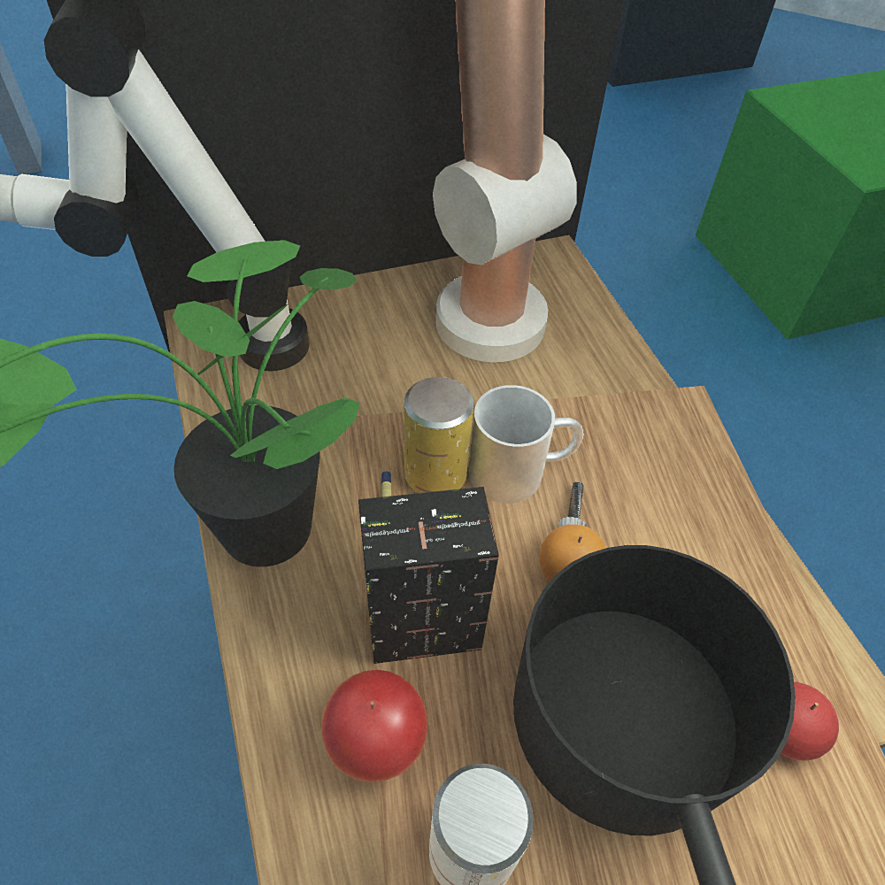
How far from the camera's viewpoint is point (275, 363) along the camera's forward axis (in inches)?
34.80

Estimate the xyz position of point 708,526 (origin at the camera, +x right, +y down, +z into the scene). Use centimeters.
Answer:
(27.5, 8.6, 78.2)

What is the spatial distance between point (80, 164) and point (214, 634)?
0.907 metres

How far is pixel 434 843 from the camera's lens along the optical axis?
1.671 feet

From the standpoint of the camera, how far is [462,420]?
2.308 feet

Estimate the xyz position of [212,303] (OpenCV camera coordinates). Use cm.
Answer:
(-29.4, -17.7, 96.8)

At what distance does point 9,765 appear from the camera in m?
1.219

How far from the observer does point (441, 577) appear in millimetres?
569

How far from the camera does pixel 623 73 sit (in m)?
2.678

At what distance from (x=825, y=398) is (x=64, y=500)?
5.596 feet

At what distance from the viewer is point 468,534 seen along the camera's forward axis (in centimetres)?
56.5

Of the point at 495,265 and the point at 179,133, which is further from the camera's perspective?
the point at 495,265

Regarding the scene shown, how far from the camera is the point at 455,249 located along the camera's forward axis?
2.741 ft

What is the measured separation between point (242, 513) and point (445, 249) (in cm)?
53.7

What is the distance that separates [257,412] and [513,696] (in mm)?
347

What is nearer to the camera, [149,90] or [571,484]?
[149,90]

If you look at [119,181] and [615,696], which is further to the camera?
[119,181]
